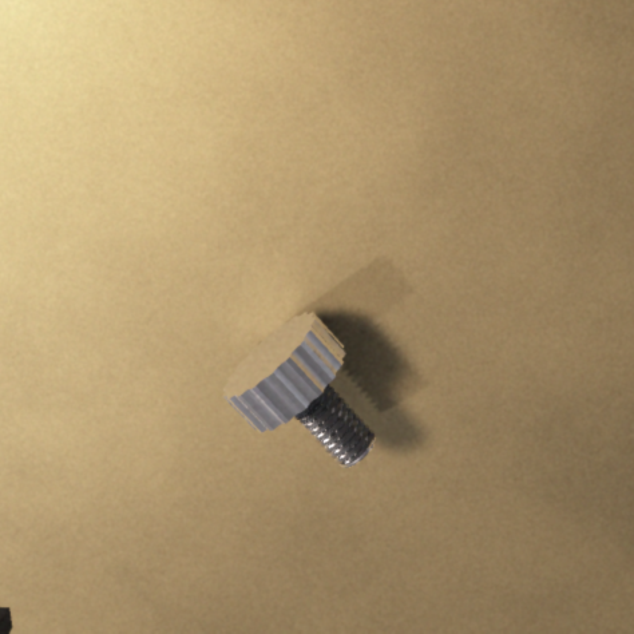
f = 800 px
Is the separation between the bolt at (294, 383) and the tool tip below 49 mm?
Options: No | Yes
No

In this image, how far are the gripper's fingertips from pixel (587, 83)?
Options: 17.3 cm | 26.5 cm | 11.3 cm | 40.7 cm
17.3 cm

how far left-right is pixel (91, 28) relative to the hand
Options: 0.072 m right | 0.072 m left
0.072 m left

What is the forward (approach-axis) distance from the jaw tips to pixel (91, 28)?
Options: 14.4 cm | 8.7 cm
14.4 cm

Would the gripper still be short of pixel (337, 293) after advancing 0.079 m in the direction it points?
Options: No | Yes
Yes

